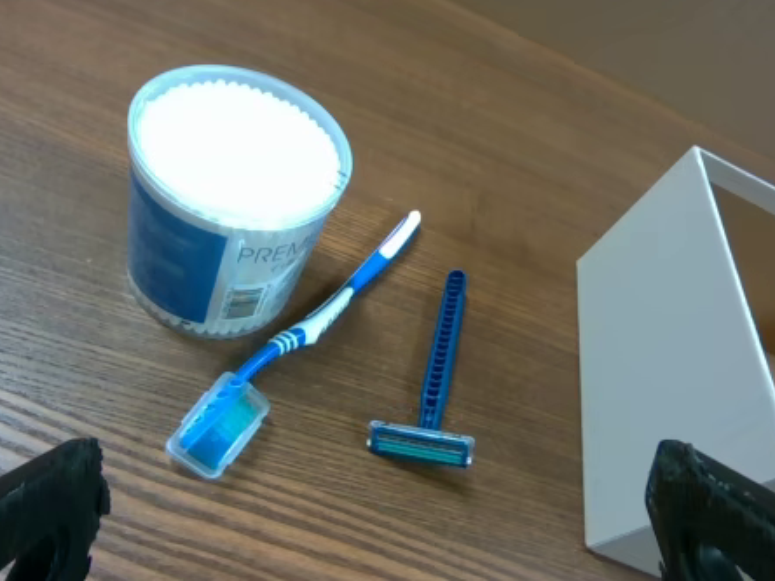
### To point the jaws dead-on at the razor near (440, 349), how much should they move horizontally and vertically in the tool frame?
2.9cm right, 8.5cm down

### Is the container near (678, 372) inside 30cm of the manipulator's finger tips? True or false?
true

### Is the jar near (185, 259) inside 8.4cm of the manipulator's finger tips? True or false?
false

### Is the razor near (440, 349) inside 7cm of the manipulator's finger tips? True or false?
false

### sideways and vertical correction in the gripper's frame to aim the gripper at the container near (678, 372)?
12.7cm right, 7.3cm down

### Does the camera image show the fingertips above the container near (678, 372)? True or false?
false

